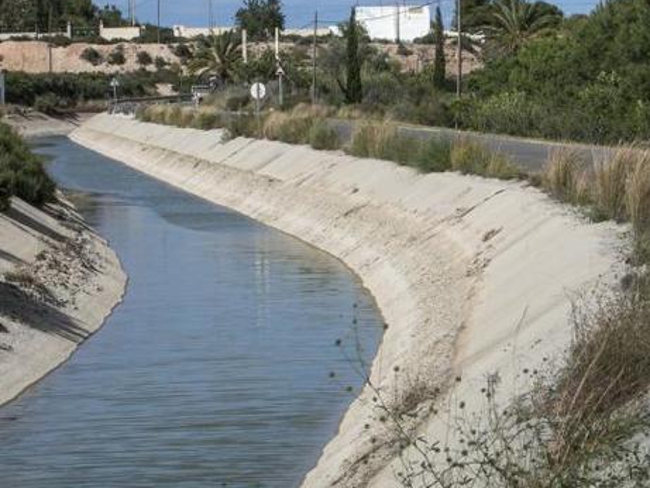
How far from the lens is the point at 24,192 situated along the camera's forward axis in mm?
43951

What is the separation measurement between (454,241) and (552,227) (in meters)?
6.18

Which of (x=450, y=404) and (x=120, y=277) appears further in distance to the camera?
(x=120, y=277)

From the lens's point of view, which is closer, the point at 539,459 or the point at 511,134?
the point at 539,459

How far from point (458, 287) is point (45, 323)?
6.45 m

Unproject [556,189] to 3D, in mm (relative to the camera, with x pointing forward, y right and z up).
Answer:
(29246, 3809, 894)

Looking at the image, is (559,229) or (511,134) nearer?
(559,229)

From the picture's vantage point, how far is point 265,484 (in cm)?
1670

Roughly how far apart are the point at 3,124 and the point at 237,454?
38.6 m

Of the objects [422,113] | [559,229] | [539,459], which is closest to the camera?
[539,459]

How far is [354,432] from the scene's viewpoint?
16781 millimetres

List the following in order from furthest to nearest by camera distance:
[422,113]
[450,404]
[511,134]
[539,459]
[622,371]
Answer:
1. [422,113]
2. [511,134]
3. [450,404]
4. [622,371]
5. [539,459]

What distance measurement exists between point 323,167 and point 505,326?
3279 cm

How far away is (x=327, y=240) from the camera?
4205 centimetres

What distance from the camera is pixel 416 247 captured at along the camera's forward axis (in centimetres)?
3359

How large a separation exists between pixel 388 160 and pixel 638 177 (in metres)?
24.1

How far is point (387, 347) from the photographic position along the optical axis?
24.6 metres

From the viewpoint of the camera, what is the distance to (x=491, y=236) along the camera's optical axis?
2939cm

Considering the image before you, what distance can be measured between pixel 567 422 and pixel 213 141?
6592 cm

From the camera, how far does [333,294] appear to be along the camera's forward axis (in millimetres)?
32580

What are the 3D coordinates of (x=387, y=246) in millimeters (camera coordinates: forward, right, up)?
(36575, 1275, -43)

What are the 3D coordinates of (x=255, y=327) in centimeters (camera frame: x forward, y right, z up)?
(2829, -109, -133)

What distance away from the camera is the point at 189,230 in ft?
156
